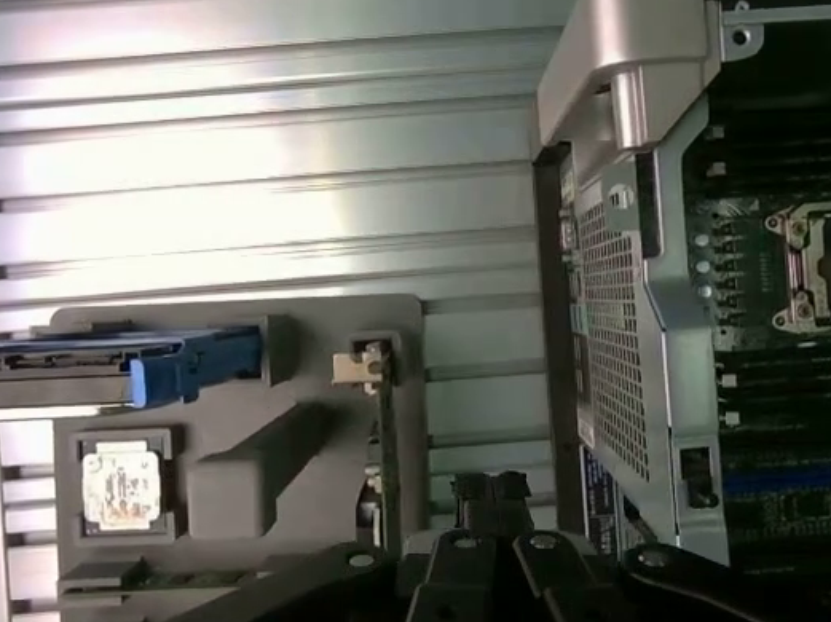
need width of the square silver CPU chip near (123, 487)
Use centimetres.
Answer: 4.4 centimetres
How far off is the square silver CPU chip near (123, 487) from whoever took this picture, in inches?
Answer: 13.6 inches
